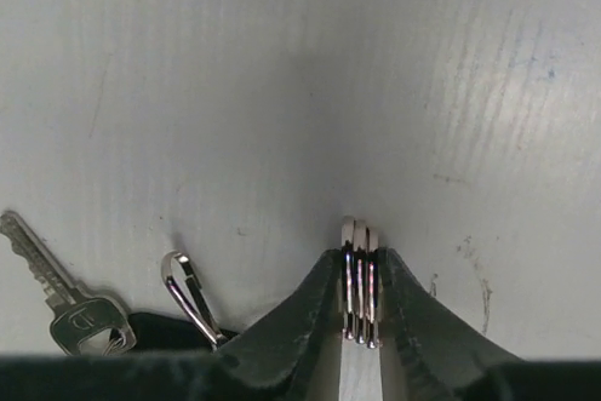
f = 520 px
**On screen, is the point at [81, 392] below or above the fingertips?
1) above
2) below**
2

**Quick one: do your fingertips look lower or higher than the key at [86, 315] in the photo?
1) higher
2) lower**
1

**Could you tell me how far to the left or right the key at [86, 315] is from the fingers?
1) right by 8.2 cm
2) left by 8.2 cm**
2

